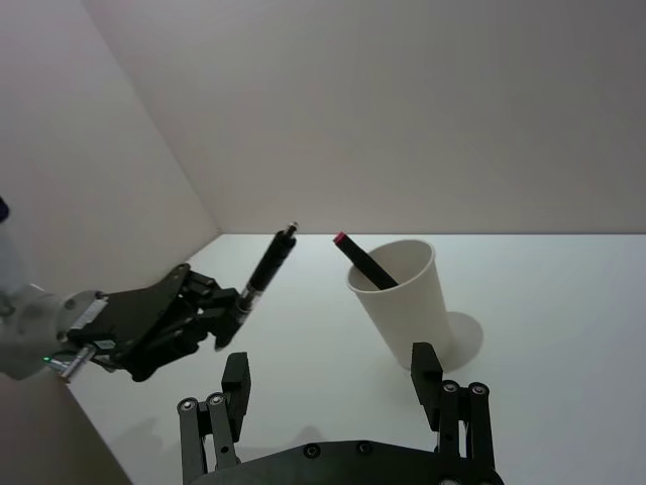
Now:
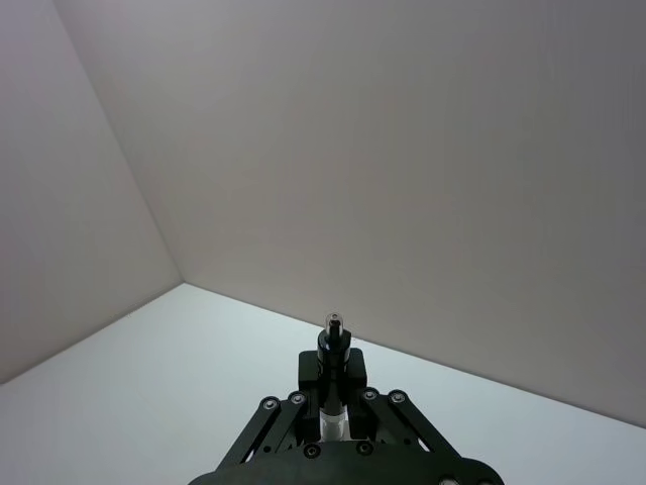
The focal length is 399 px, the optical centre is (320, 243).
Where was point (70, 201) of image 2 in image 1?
[121, 169]
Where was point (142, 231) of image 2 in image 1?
[183, 191]
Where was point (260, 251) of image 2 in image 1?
[291, 181]
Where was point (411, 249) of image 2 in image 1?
[416, 141]
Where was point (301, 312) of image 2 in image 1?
[332, 228]
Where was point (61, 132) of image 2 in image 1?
[105, 110]
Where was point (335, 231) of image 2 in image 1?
[353, 144]
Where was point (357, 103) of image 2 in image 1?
[358, 27]
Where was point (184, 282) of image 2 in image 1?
[222, 233]
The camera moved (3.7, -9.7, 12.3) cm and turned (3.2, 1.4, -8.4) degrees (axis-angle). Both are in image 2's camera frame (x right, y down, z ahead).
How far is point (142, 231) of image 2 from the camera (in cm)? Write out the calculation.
Same point in image 1: (183, 191)
Lens distortion: small
Without the rotation = (183, 191) rotated by (-3.2, -1.4, 8.4) degrees = (181, 193)
Parallax in x = 181 − 142 = 39 px
Pixels from centre = 181 − 320 = -139 px
Depth = (focal length × move right − pixels from centre × move ahead) ÷ parallax = (399 × 3.7 − (-139) × 12.3) ÷ 39 = (1476.3 − (-1709.7)) ÷ 39 = 3186 ÷ 39 = 81.7 cm
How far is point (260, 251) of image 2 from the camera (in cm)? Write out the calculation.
Same point in image 1: (291, 181)
Lens distortion: small
Without the rotation = (291, 181) rotated by (-3.2, -1.4, 8.4) degrees = (289, 199)
Parallax in y = 199 − 251 = -52 px
Pixels from centre = 199 − 243 = -44 px
Depth = (focal length × move down − pixels from centre × move ahead) ÷ parallax = (399 × (-9.7) − (-44) × 12.3) ÷ (-52) = (-3870.3 − (-541.2)) ÷ (-52) = -3329.1 ÷ (-52) = 64.0 cm
